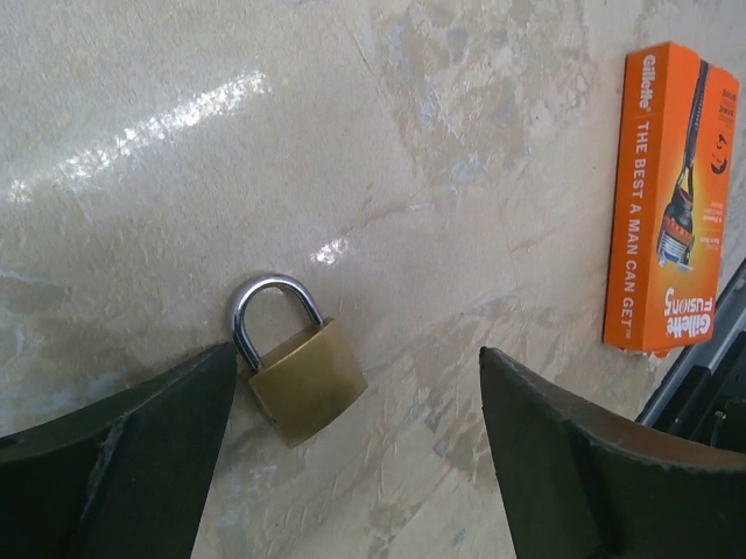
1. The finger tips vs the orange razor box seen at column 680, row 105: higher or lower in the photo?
lower
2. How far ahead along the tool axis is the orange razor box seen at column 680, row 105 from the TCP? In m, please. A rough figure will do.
roughly 0.17 m
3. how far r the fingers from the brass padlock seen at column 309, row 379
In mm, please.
roughly 20 mm
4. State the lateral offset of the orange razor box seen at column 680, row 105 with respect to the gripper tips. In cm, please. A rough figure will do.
18 cm right
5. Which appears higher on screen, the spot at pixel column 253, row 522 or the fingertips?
the fingertips
